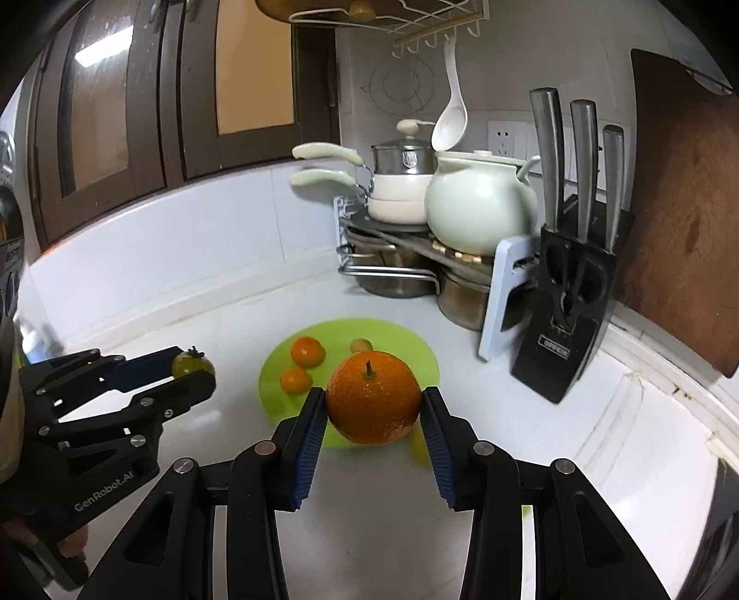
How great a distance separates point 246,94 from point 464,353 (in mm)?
659

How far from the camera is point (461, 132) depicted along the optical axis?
13.74 inches

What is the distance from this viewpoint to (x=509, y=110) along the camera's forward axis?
0.358m

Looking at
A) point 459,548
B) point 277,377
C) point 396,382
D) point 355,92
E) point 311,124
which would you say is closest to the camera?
point 396,382

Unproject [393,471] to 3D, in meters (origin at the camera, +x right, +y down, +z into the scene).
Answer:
(0.019, 0.147, 0.243)

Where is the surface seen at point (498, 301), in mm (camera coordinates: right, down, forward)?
(139, -17, 297)

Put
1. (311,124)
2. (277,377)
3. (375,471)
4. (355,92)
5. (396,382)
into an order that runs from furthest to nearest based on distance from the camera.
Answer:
(311,124) → (355,92) → (277,377) → (375,471) → (396,382)

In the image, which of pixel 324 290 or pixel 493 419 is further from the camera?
pixel 324 290

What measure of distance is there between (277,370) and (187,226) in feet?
1.120

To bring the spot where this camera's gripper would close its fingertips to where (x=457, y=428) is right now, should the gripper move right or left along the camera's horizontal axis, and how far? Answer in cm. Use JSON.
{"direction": "right", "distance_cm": 2.7}

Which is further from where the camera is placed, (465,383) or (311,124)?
(311,124)

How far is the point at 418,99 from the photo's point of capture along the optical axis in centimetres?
43.0

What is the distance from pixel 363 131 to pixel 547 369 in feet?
1.843

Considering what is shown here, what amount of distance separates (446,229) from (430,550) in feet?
1.136

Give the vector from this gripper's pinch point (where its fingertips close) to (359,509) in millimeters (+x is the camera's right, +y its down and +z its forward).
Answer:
(-14, 134, 82)

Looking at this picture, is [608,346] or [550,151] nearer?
[550,151]

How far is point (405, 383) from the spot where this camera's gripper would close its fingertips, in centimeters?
2.6

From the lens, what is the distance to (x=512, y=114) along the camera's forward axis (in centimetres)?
35.8

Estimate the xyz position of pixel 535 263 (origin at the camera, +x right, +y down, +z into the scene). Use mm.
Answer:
(210, -69, 322)

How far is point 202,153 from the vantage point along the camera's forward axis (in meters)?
0.427

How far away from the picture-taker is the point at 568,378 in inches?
10.49

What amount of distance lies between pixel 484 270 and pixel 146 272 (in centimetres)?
58.3

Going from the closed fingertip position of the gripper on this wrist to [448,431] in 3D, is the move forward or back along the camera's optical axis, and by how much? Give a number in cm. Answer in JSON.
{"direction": "back", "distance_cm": 4.4}

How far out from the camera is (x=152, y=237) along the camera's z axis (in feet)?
1.314

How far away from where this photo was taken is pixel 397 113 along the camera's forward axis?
0.468 meters

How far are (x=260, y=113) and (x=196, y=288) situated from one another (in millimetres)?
398

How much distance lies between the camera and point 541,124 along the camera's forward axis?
16.1cm
